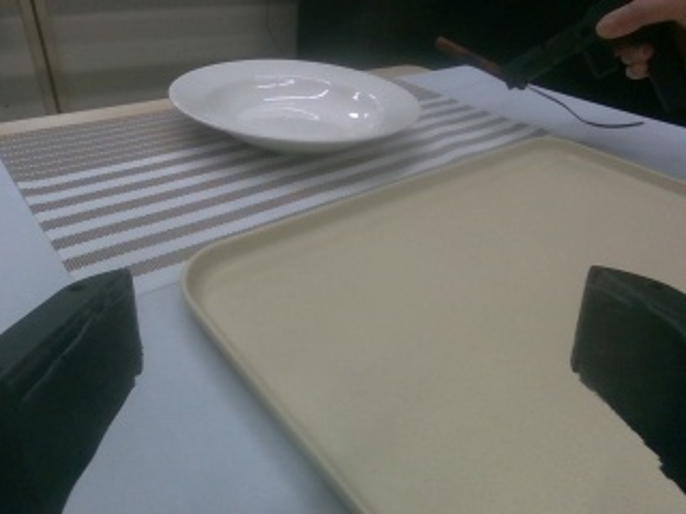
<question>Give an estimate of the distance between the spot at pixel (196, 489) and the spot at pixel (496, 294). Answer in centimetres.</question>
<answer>The distance is about 17.5 cm.</answer>
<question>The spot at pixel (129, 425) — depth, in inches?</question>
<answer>The camera is 6.5 in from the spot at pixel (129, 425).</answer>
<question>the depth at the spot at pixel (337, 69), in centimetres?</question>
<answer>The spot at pixel (337, 69) sits about 47.3 cm away.</answer>
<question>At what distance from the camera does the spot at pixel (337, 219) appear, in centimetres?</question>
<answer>About 29.0 cm from the camera.</answer>
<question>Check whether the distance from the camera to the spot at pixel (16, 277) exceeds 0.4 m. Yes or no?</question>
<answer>No.</answer>
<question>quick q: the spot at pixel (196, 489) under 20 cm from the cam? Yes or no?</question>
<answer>Yes.</answer>
